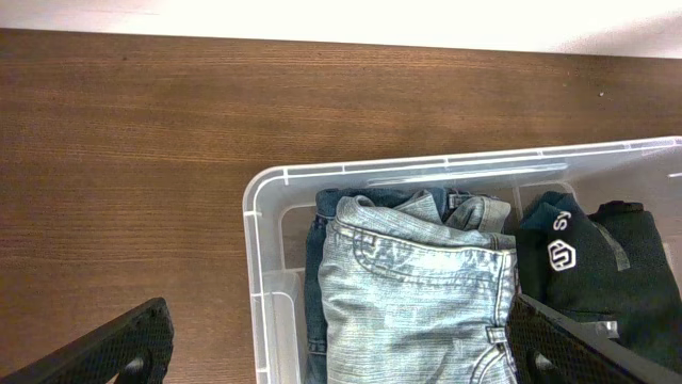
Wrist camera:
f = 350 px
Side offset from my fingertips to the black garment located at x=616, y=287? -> 21.7 cm right.
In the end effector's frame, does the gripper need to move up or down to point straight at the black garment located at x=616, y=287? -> Down.
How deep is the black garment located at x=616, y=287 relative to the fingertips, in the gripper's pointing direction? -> 14.0 cm.
